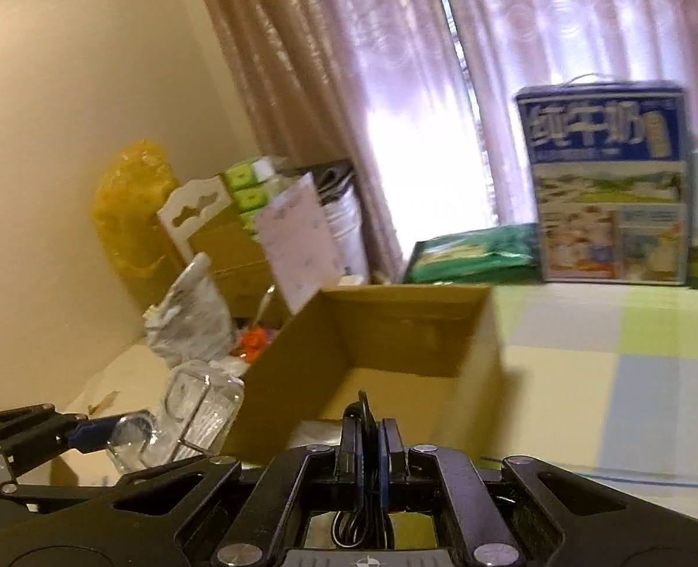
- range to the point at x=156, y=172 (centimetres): 144.2
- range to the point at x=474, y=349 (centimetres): 35.9
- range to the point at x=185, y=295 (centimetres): 113.6
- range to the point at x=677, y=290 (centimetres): 49.2
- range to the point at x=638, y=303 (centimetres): 50.3
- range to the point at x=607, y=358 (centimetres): 44.8
